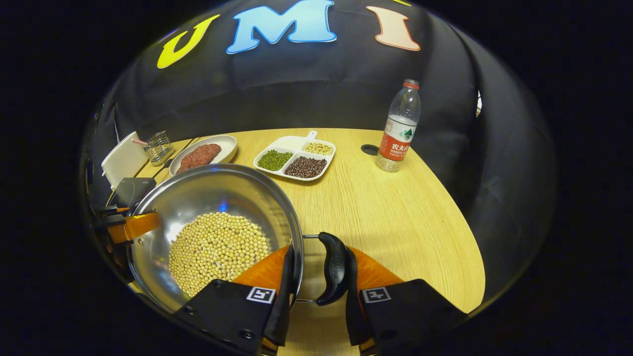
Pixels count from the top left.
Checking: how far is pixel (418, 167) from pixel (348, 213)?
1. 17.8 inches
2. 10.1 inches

2. 10.1 inches

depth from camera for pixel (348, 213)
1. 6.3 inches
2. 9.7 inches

2. 9.7 inches

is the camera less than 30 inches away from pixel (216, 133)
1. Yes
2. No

1. Yes

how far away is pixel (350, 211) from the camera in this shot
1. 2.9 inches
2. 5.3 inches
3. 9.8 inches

3. 9.8 inches

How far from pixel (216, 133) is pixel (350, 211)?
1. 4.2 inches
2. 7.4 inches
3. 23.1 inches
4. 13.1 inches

3. 23.1 inches

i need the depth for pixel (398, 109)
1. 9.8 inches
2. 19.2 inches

1. 9.8 inches

